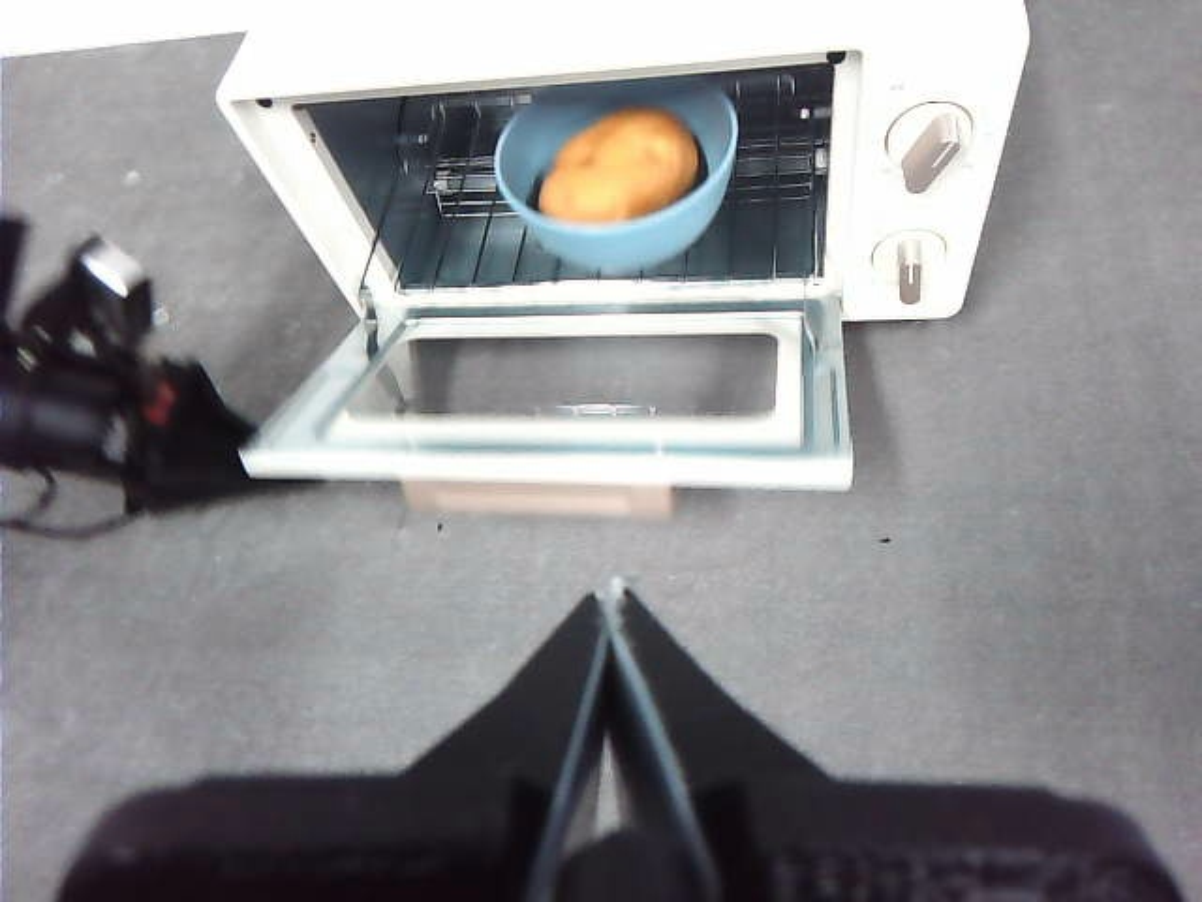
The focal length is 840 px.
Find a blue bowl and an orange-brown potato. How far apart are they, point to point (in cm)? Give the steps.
Blue bowl: pixel (615, 248), depth ≈ 42.1 cm
Orange-brown potato: pixel (624, 168), depth ≈ 42.0 cm
Offset across the image ≈ 4.0 cm
Depth offset = 42.1 − 42.0 = 0.1 cm
Straight-line distance = √(offset across the image² + depth offset²) = √(4.0² + 0.1²) = 4.0 cm
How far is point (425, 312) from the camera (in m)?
0.527
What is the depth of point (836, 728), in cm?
39.8
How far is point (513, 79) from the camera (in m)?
0.372
